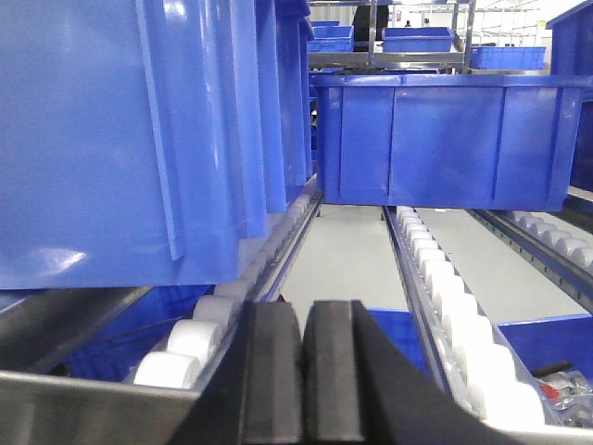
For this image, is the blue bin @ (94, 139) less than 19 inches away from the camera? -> yes
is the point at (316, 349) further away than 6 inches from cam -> no
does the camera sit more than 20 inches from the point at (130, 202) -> no
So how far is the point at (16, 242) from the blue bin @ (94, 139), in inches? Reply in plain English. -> The distance of the point at (16, 242) from the blue bin @ (94, 139) is about 2.8 inches.
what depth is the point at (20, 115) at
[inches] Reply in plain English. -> Along the camera's viewing axis, the point at (20, 115) is 8.8 inches out.
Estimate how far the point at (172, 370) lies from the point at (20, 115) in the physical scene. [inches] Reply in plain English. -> The estimated distance from the point at (172, 370) to the point at (20, 115) is 5.7 inches.
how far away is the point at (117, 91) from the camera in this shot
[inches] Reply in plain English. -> The point at (117, 91) has a depth from the camera of 8.5 inches.
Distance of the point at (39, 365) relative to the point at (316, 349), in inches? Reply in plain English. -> The 3D distance between the point at (316, 349) and the point at (39, 365) comes to 9.6 inches.
